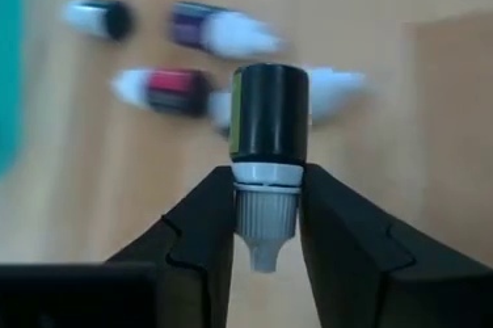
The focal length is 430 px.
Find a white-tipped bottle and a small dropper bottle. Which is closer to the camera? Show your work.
White-tipped bottle: pixel (211, 29), depth ~ 16.2 cm
Small dropper bottle: pixel (270, 93), depth ~ 9.8 cm
Depths: 9.8 < 16.2
Closer to the camera: small dropper bottle
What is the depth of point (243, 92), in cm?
10.1
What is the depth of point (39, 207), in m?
0.22
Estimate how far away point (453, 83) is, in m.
0.13
